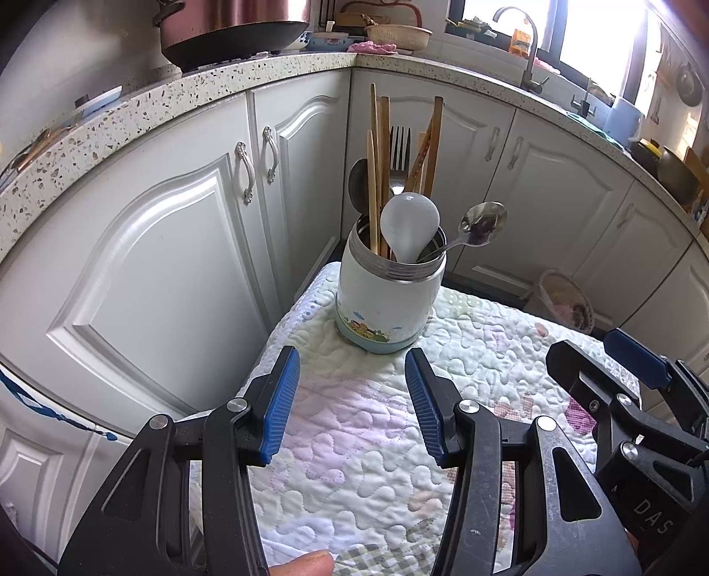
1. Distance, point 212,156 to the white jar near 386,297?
28.7 cm
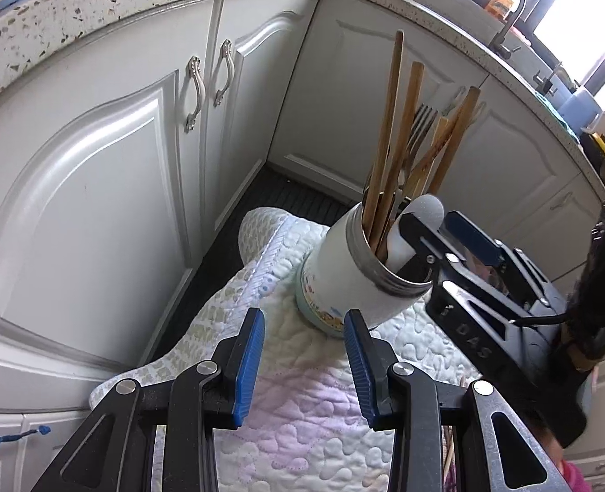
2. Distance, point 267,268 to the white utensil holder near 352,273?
12.0 cm
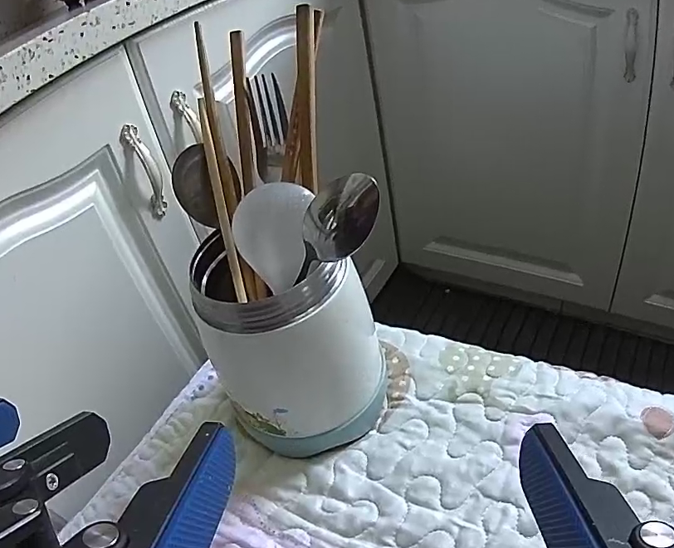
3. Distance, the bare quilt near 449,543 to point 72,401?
39.5 cm
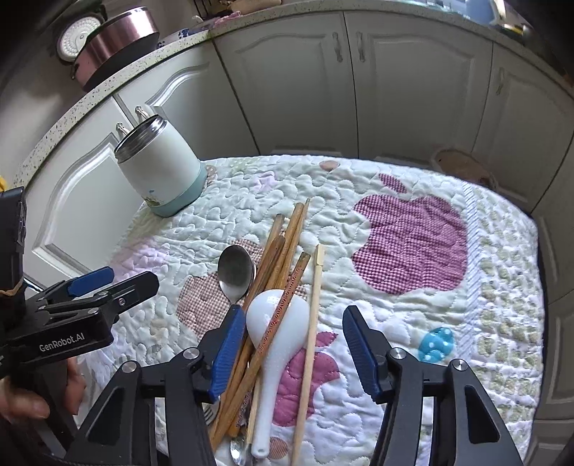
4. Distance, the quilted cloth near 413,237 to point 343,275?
7.9 cm
